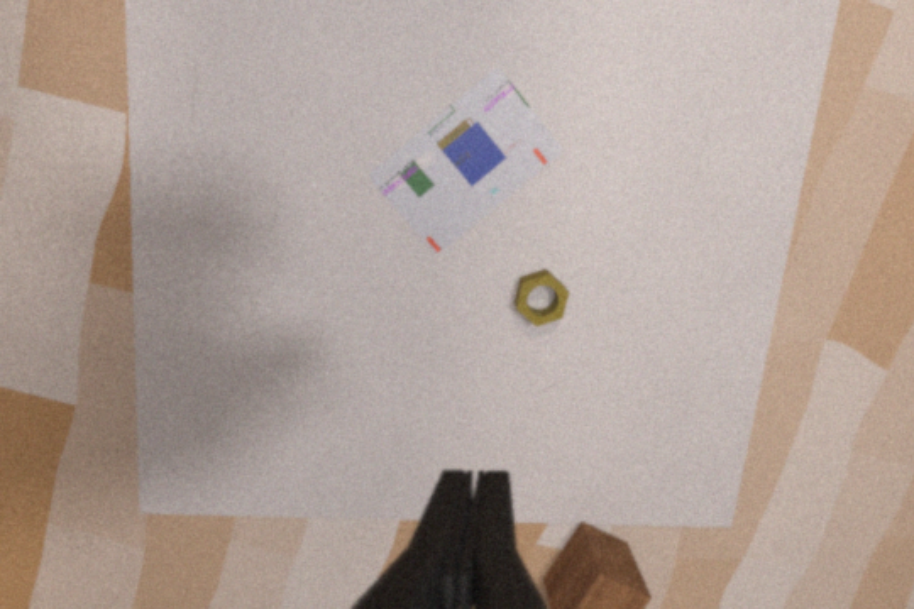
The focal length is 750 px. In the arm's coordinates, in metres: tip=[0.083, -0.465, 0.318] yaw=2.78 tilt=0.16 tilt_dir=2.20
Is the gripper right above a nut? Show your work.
Nut: at (552, 308)
Going straight down, the gripper lands at: (445, 232)
Offset right in the image ≈ 0.056 m
Offset up in the image ≈ -0.041 m
Image right, in the arm's axes = (cos(yaw), sin(yaw)) = (cos(2.78), sin(2.78)) = (-0.935, 0.354)
Image up, in the arm's axes = (-sin(yaw), cos(yaw)) = (-0.354, -0.935)
Move = offset right * image right + offset up * image up = 0.056 * (-0.935, 0.354) + (-0.041) * (-0.354, -0.935) = (-0.038, 0.058) m
Goal = tip + move = (0.083, -0.465) + (-0.038, 0.058) = (0.045, -0.407) m
Distance to move = sqrt((-0.038)^2 + 0.058^2) = 0.069 m
Lined up (within 0.02 m)? 0.069 >= 0.02, so no
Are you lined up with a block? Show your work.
Block: at (594, 574)
Going straight down, the gripper lands at: (445, 232)
Offset right in the image ≈ 0.076 m
Offset up in the image ≈ -0.181 m
Image right, in the arm's axes = (cos(yaw), sin(yaw)) = (cos(2.78), sin(2.78)) = (-0.935, 0.354)
Image up, in the arm's axes = (-sin(yaw), cos(yaw)) = (-0.354, -0.935)
Move = offset right * image right + offset up * image up = 0.076 * (-0.935, 0.354) + (-0.181) * (-0.354, -0.935) = (-0.007, 0.196) m
Goal = tip + move = (0.083, -0.465) + (-0.007, 0.196) = (0.076, -0.269) m
Distance to move = sqrt((-0.007)^2 + 0.196^2) = 0.196 m
Lined up (within 0.02 m)? 0.196 >= 0.02, so no
